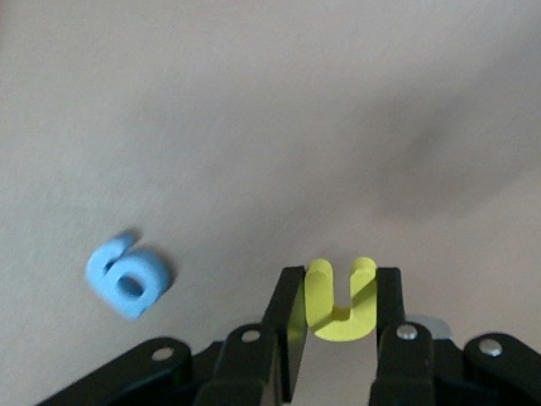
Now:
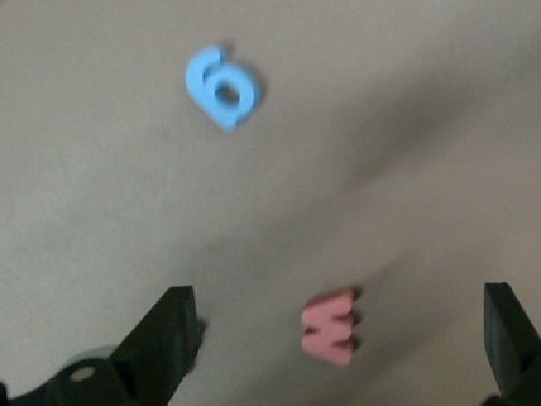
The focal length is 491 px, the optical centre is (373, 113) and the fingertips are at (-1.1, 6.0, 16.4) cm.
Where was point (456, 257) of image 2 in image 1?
out of view
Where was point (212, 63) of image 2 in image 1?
[114, 256]
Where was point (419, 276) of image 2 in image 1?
out of view
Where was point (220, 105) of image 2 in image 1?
[123, 296]
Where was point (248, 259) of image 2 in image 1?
out of view
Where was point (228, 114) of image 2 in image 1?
[131, 303]
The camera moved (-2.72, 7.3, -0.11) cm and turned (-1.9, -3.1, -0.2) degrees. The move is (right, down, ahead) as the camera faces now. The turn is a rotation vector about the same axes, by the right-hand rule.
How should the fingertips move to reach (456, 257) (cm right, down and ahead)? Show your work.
Same point in image 1: out of view, so can't triangulate
Estimated depth ≈ 22.8 cm
Right of the camera = (x − centre x) × depth ÷ focal length = (456 − 373) × 22.8 ÷ 491 = 3.9 cm
Down from the camera = (y − centre y) × depth ÷ focal length = (257 − 113) × 22.8 ÷ 491 = 6.7 cm
Offset = (right, down, depth) − fingertips = (3.9, 6.7, 22.8) − (-1.1, 6.0, 16.4) = (5.0, 0.7, 6.4) cm
Between the fingers? no
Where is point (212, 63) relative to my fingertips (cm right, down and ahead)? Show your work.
Same point in image 1: (114, 256)
Lens distortion: small
Corrected for the turn = (114, 256) rotated by (1.9, 3.1, 0.2) degrees = (149, 234)
Shift in y = 234 − 63 = 171 px
Pixels from centre = 234 − 113 = 121 px
Depth = (focal length × move down − pixels from centre × move ahead) ÷ shift = (491 × 7.3 − 121 × (-0.11)) ÷ 171 = (3584.3 − (-13.31)) ÷ 171 = 3597.61 ÷ 171 = 21.0 cm
Right of the camera = (x − centre x) × depth ÷ focal length = (212 − 373) × 21.0 ÷ 491 = -6.9 cm
Down from the camera = (y − centre y) × depth ÷ focal length = (63 − 113) × 21.0 ÷ 491 = -2.1 cm
Offset = (right, down, depth) − fingertips = (-6.9, -2.1, 21.0) − (-1.1, 6.0, 16.4) = (-5.8, -8.1, 4.6) cm
Between the fingers? no
